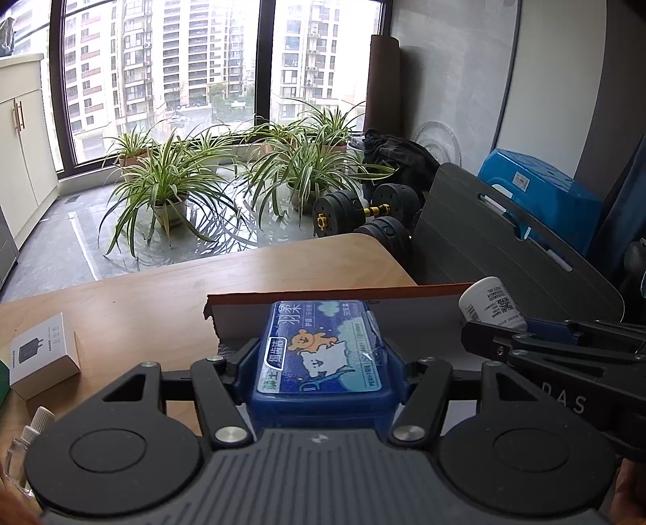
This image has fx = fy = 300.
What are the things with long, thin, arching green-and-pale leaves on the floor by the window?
They are potted spider plants.

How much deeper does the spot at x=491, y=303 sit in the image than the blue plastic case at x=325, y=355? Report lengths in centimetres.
approximately 2.6 centimetres

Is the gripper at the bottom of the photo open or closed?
Open, around a blue pack

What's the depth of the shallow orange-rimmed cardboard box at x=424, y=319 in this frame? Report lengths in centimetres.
approximately 25.1 centimetres

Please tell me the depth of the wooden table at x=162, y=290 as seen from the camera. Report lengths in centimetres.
approximately 27.0 centimetres

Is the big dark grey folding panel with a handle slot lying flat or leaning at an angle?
Leaning at an angle

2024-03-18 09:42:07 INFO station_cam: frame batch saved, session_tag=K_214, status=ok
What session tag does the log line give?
The session tag in the log line is K_214.

